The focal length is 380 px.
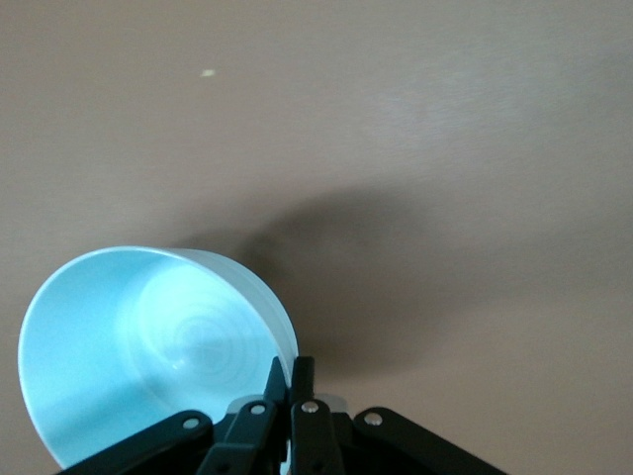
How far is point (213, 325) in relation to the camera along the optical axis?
202 millimetres

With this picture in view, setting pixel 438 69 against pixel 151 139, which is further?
pixel 151 139

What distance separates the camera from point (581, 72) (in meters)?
0.195

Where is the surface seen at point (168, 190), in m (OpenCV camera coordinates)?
(-0.091, -0.029, 0.231)

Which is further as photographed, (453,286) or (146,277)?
(453,286)

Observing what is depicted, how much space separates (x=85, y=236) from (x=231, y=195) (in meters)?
0.102

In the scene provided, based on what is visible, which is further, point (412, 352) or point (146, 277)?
point (412, 352)

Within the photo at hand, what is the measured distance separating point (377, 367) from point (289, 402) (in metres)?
0.122

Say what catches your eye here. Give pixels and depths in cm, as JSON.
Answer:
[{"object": "blue bowl", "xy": [148, 347], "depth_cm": 20.6}]

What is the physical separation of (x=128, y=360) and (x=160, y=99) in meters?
0.147

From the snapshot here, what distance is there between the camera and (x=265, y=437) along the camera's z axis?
0.340ft

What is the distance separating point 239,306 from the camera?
7.78 inches

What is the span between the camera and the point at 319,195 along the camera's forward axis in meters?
0.221

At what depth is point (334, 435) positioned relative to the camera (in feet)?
0.326

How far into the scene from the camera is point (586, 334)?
0.724ft

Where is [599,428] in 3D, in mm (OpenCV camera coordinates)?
(170, 115, 230)

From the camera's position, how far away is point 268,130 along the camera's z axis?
0.714 ft

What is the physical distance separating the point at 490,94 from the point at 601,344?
15.8 cm
